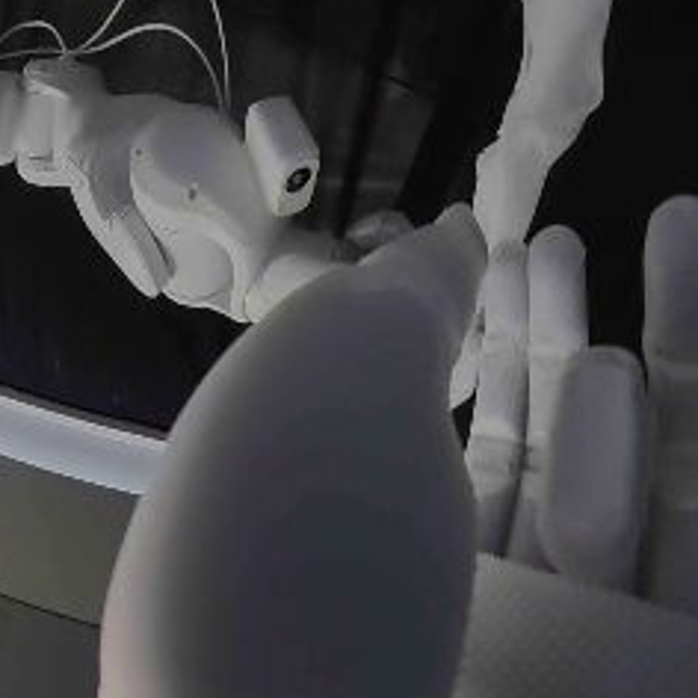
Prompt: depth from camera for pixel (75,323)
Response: 124.4 cm

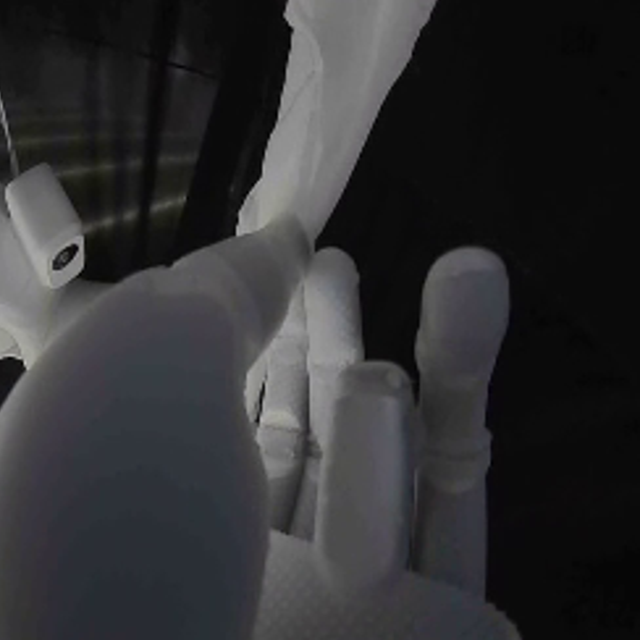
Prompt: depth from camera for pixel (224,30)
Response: 91.6 cm

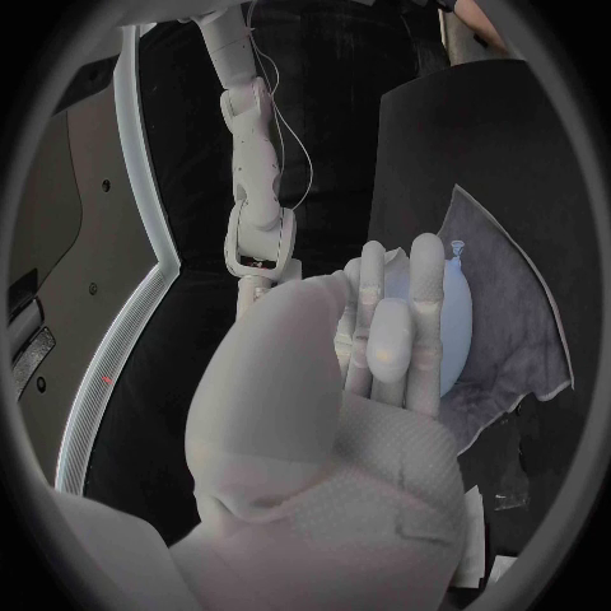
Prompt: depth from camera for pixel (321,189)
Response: 105.3 cm

